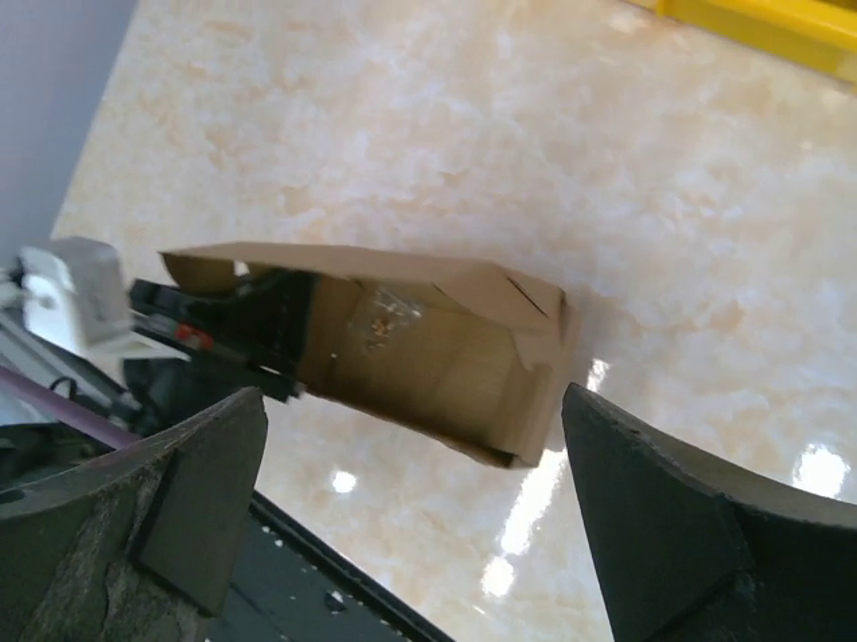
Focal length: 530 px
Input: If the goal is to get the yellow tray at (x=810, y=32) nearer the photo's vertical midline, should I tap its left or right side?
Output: right
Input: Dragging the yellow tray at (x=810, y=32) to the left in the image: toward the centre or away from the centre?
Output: toward the centre
